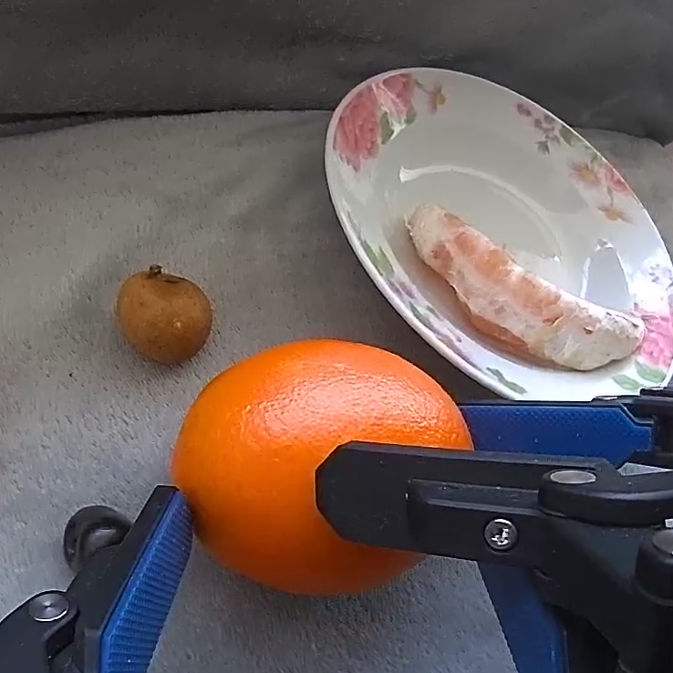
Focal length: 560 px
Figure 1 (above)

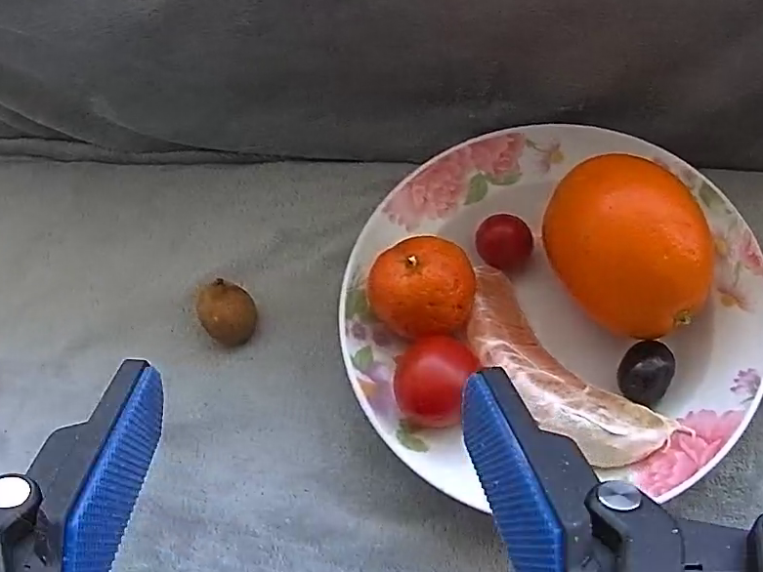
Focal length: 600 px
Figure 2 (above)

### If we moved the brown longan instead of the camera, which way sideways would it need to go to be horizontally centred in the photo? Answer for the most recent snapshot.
right

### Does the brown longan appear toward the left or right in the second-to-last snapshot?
left

